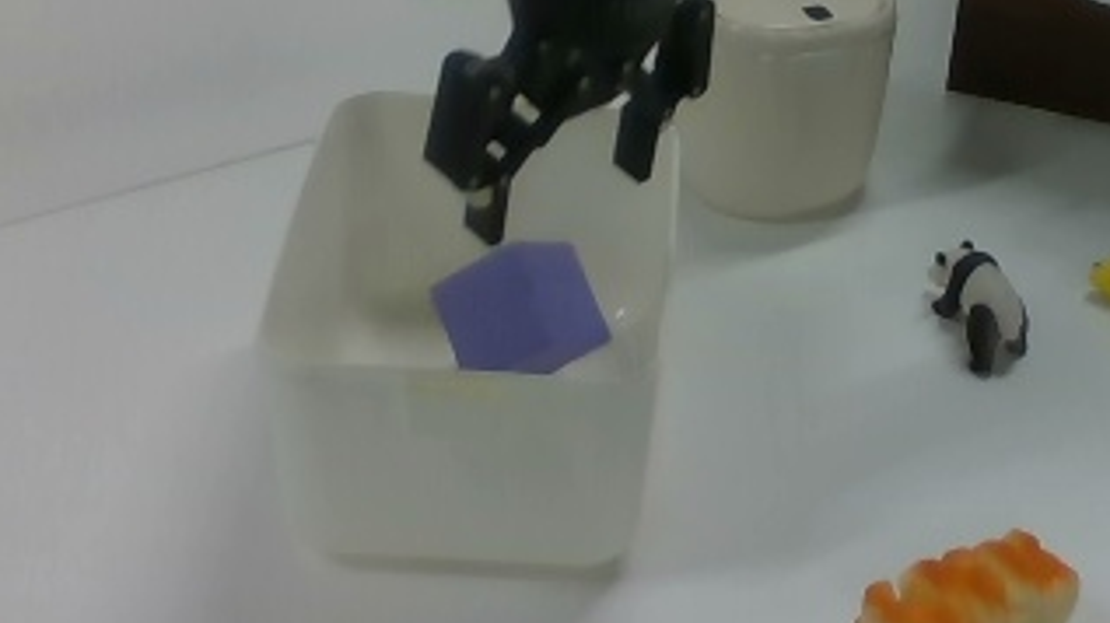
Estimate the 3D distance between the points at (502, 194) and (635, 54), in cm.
8.7
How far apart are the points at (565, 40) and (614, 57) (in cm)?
4.8
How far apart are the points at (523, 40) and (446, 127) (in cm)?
5.1
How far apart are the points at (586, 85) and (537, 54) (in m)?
0.03
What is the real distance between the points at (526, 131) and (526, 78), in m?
0.03
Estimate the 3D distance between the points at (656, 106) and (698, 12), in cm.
5.2
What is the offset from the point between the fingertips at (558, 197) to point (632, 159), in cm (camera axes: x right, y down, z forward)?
3.3, -1.9, 2.2
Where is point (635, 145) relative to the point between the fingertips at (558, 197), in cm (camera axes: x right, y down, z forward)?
3.5, -2.5, 1.6
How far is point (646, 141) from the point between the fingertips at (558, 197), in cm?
5.0
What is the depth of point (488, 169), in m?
0.95
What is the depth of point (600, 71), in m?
0.96
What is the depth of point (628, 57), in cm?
95.6
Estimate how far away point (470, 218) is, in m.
0.97
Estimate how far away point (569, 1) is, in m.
0.90
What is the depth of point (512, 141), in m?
0.95
